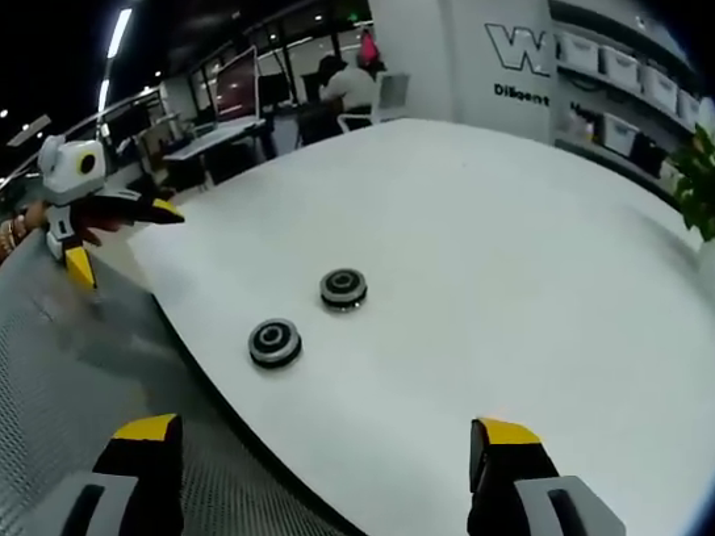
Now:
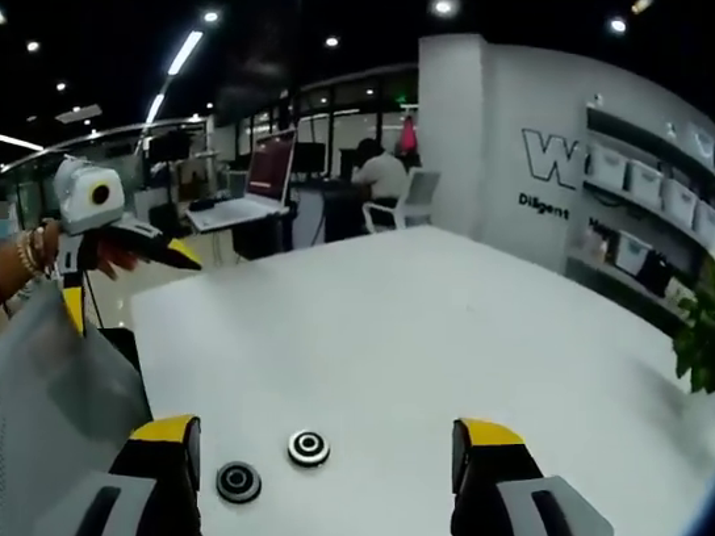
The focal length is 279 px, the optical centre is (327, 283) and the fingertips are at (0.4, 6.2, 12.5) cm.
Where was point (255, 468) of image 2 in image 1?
[291, 320]
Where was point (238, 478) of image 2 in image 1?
[273, 335]
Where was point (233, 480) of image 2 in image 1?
[267, 338]
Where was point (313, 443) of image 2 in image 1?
[347, 280]
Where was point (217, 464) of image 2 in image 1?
[248, 329]
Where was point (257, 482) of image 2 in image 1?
[295, 336]
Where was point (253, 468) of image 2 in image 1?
[288, 321]
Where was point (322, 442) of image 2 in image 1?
[357, 278]
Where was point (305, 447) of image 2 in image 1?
[339, 284]
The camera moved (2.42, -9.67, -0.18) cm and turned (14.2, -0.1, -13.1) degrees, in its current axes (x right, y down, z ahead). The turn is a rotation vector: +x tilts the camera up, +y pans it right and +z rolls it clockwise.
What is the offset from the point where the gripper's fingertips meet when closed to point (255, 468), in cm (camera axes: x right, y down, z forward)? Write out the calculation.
Same point in image 1: (291, 320)
Lens distortion: too large to triangulate
Depth ≈ 23.1 cm
Right of the camera ≈ -7.3 cm
Down from the camera ≈ 18.8 cm
Offset = (right, down, depth) - fingertips = (-7.3, 18.8, 23.1) - (0.4, 6.2, 12.5) = (-7.7, 12.6, 10.6) cm
Between the fingers? no
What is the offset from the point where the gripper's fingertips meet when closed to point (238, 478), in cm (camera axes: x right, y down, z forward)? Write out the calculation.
Same point in image 1: (273, 335)
Lens distortion: too large to triangulate
Depth ≈ 20.1 cm
Right of the camera ≈ -8.2 cm
Down from the camera ≈ 18.0 cm
Offset = (right, down, depth) - fingertips = (-8.2, 18.0, 20.1) - (0.4, 6.2, 12.5) = (-8.6, 11.8, 7.6) cm
Between the fingers? no
